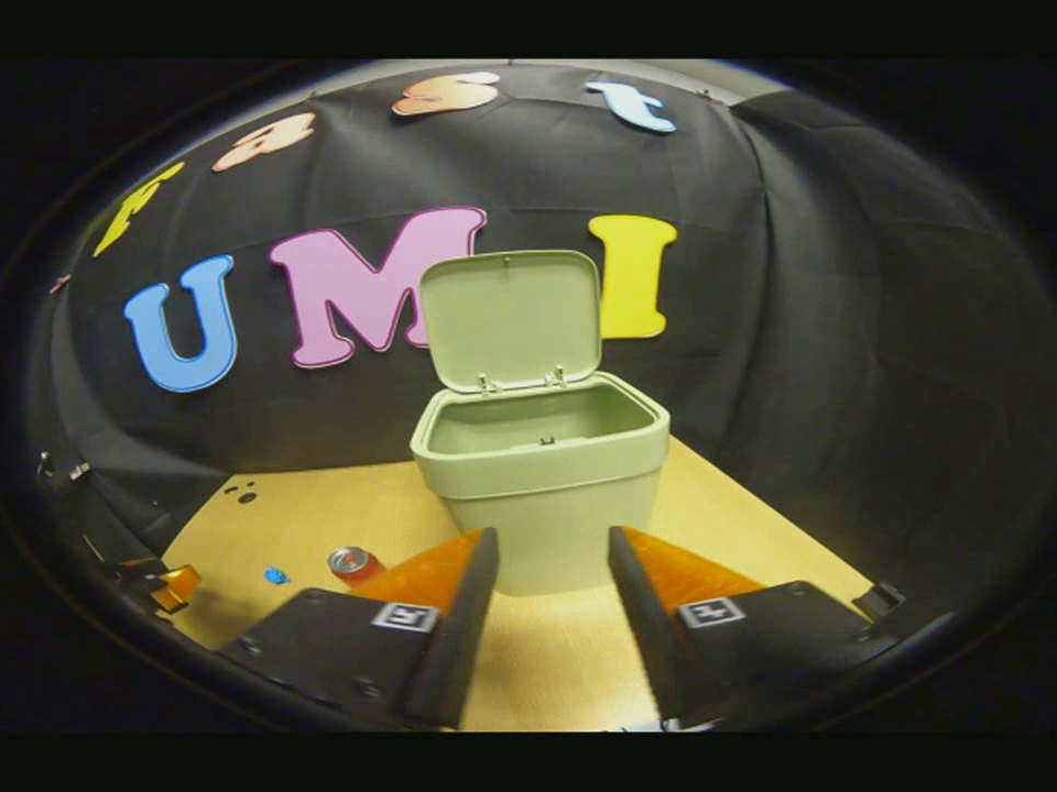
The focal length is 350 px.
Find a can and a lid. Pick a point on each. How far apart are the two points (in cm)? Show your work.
Can: pixel (356, 568), depth ≈ 31.2 cm
Lid: pixel (508, 304), depth ≈ 39.2 cm
Offset across the image ≈ 38.5 cm
Depth offset = 39.2 − 31.2 = 8.0 cm
Distance = √(offset across the image² + depth offset²) = √(38.5² + 8.0²) = 39.3 cm
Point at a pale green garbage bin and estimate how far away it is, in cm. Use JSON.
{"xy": [527, 474], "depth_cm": 25.0}
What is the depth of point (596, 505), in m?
0.280
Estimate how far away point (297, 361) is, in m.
0.528
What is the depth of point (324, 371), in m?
0.560
